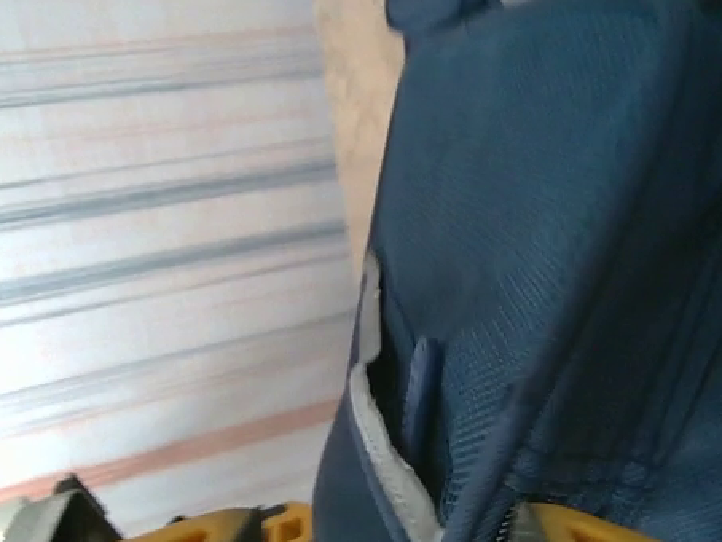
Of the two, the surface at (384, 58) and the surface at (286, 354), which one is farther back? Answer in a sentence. Of the surface at (384, 58) and the surface at (286, 354), the more remote from the camera is the surface at (286, 354).
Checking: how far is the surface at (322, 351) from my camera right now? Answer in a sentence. From the lens, the surface at (322, 351) is about 77.1 cm away.
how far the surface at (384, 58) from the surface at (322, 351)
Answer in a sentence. From the surface at (384, 58) to the surface at (322, 351) it is 38.1 cm.
